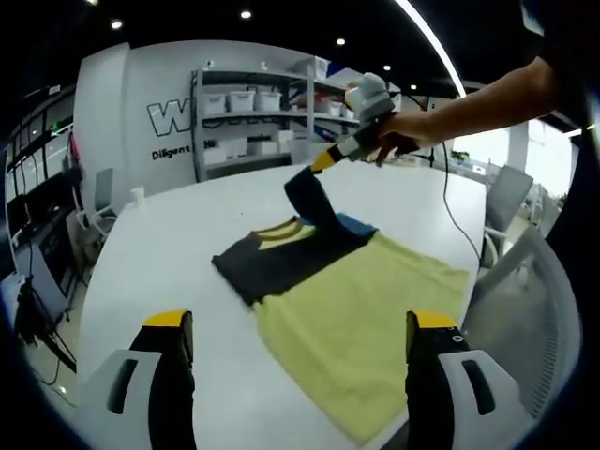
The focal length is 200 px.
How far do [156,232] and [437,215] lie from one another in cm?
89.8

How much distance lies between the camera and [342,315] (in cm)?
25.5

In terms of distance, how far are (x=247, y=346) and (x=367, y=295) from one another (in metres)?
0.192

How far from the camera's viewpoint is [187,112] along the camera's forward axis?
1956 millimetres

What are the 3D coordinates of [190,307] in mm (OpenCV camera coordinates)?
(-175, 129, 252)

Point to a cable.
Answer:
[444,196]

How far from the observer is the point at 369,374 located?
0.169 m

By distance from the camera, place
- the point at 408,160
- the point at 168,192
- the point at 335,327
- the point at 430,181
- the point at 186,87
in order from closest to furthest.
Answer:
the point at 335,327 → the point at 168,192 → the point at 430,181 → the point at 408,160 → the point at 186,87

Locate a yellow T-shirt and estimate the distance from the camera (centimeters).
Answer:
(367, 308), 26.3 centimeters

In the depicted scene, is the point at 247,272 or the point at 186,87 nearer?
the point at 247,272

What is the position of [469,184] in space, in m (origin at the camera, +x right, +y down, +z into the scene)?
(1.315, -0.319, 1.152)

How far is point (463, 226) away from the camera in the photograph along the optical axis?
19.44 inches

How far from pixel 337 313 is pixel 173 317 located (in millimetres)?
225

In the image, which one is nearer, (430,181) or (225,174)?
(430,181)

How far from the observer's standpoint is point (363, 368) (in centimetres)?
17.7

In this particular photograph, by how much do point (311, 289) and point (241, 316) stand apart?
0.378 feet

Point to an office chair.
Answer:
(502, 192)

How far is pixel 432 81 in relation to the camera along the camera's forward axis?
11.663 ft

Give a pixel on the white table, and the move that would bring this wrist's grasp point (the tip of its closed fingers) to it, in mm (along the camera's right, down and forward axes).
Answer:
[158,253], offset (-337, 18, 249)

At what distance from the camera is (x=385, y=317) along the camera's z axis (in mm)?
245

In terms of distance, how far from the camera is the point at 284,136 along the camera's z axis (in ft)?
8.067
